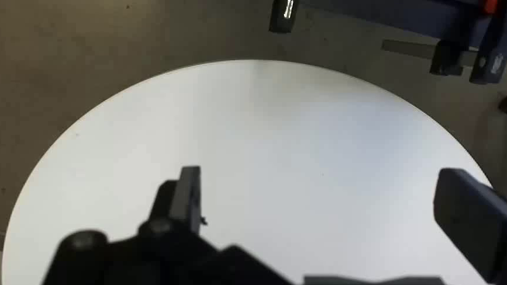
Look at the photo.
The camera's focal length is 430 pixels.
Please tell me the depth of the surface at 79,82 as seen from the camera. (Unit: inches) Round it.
51 in
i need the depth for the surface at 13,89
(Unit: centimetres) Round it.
131 cm
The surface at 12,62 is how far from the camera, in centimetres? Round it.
128 cm
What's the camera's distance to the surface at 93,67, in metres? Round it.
1.29 m
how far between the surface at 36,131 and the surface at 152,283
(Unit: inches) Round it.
56 in
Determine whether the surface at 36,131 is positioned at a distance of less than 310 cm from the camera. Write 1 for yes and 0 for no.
1
